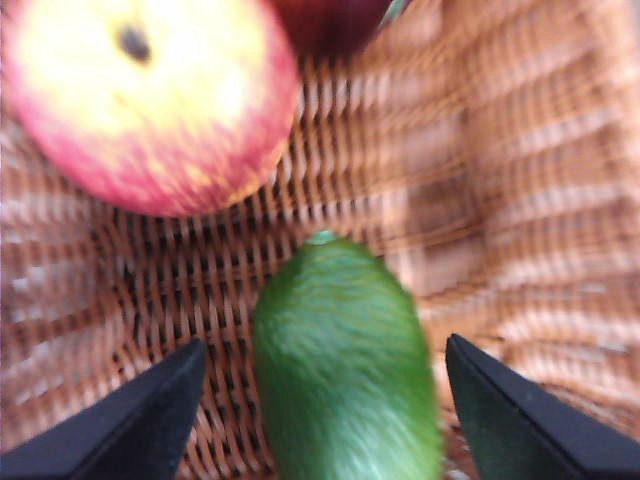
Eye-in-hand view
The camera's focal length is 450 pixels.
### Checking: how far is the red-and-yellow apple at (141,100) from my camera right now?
10.2 cm.

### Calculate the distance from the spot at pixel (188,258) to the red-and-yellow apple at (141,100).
7.7 cm.

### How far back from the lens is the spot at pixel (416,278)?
17.5 cm.

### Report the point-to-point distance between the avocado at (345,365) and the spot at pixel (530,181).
8.7 cm.

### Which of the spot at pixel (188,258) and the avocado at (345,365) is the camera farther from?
The spot at pixel (188,258).

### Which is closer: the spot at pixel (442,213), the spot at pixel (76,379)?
The spot at pixel (76,379).

